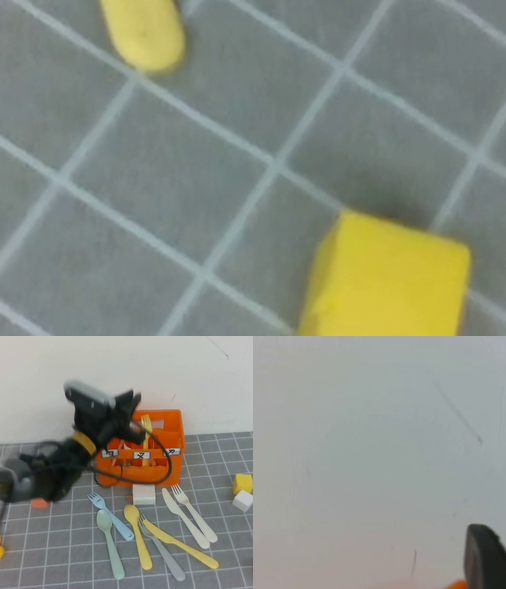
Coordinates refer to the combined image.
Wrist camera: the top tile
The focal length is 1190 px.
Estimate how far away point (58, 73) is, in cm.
35.1
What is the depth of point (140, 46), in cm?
34.9
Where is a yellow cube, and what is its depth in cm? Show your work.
Position in the image: (387, 301)
Edge pixels: (308, 287), (459, 325)
Apparent span = √((459 − 308)² + (325 − 287)²) = 156 px
Real span ≈ 4.1 cm
Distance from the camera = focal length × real span ÷ apparent span = 1190 × 4.1 ÷ 156 = 31.3 cm
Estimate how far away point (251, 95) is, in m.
0.359
